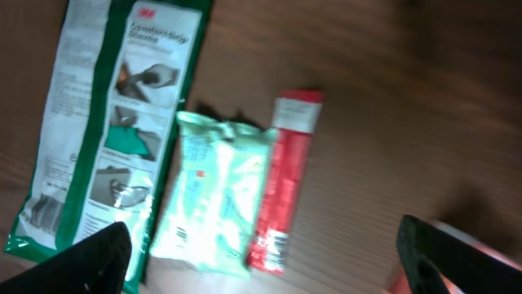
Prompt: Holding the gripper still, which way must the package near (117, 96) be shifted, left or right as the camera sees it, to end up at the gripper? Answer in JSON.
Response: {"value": "right"}

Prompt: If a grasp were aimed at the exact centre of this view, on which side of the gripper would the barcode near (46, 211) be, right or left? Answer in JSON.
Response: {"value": "left"}

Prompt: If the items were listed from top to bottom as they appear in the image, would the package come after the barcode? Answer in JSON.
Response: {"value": "no"}

